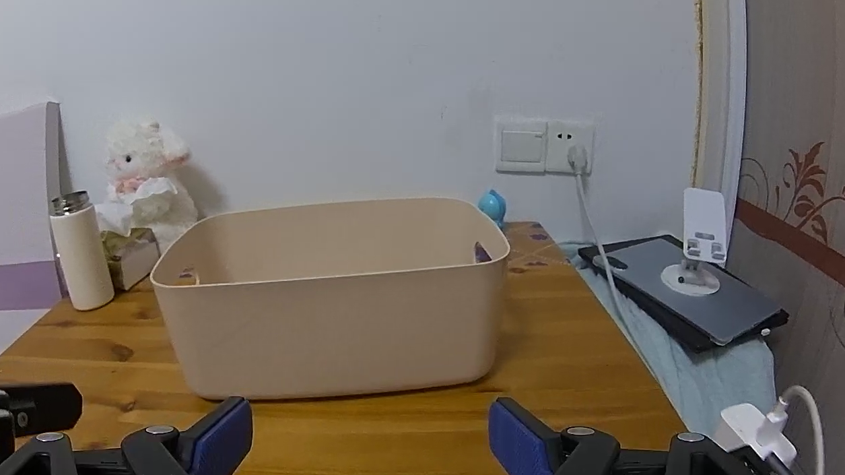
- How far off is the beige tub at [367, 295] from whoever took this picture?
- The beige tub at [367, 295] sits about 0.359 m away.
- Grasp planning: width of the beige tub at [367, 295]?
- That'd be about 0.262 m.
